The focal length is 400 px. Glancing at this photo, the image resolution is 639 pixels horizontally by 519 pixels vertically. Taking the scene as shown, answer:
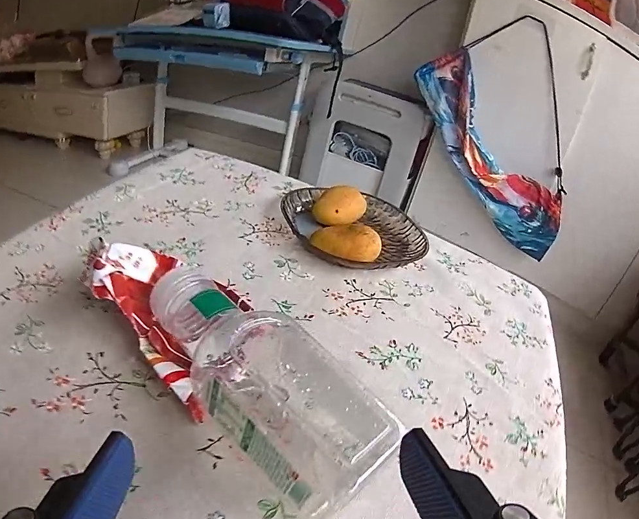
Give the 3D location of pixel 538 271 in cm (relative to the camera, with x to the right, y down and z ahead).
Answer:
(76.6, 0.8, 124.9)

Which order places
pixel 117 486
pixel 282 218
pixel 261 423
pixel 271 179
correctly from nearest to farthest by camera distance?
pixel 117 486, pixel 261 423, pixel 282 218, pixel 271 179

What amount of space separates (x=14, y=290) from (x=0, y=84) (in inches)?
83.92

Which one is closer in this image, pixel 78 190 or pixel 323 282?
pixel 323 282

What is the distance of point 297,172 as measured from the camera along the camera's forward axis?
4.769ft

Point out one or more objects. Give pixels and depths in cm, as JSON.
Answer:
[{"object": "flowered tabletop", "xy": [21, 353], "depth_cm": 20.2}, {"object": "crumpled red-and-white wrapper", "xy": [138, 282], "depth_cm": 23.2}, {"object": "empty plastic bottle", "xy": [287, 411], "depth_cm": 16.5}, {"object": "woven dish", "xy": [410, 236], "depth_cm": 43.2}]

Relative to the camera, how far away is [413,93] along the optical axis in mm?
1352

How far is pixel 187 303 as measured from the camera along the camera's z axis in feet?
0.700

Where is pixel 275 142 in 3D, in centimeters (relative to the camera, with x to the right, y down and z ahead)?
(-16.7, -47.7, 156.8)

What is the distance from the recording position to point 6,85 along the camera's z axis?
146.0 centimetres

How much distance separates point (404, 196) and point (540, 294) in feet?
3.063

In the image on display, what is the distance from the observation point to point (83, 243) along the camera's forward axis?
31.1cm

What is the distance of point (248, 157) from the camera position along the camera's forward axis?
64.14 inches

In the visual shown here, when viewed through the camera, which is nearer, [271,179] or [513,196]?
[271,179]

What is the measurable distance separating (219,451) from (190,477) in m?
0.023

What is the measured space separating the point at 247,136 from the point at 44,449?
1577 mm

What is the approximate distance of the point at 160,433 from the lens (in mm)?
192

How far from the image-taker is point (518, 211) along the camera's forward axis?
1122 millimetres
